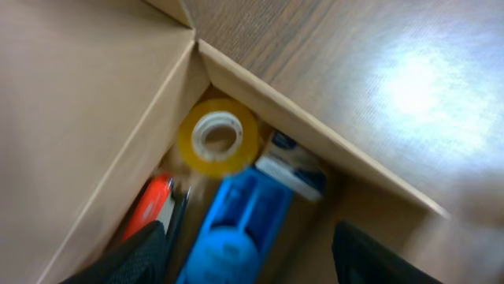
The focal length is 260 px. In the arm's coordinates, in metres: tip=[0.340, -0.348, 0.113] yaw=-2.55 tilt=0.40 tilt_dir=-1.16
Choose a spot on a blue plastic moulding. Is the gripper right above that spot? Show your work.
Blue plastic moulding: pixel (246, 216)
Spot straight below the gripper: (241, 180)
Error right in the picture ~ 0.004 m
Error up in the picture ~ -0.027 m
Picture right, in the arm's axes = (cos(yaw), sin(yaw)) = (cos(-2.55), sin(-2.55)) = (-0.830, -0.558)
Picture up, in the arm's axes = (-sin(yaw), cos(yaw)) = (0.558, -0.830)
Move = error right * picture right + error up * picture up = 0.004 * (-0.830, -0.558) + (-0.027) * (0.558, -0.830) = (-0.018, 0.020) m
New position = tip + move = (0.340, -0.348) + (-0.018, 0.020) = (0.322, -0.328) m
Length of the move = sqrt((-0.018)**2 + 0.020**2) = 0.027 m
Lined up (within 0.02 m)? 0.027 >= 0.02, so no
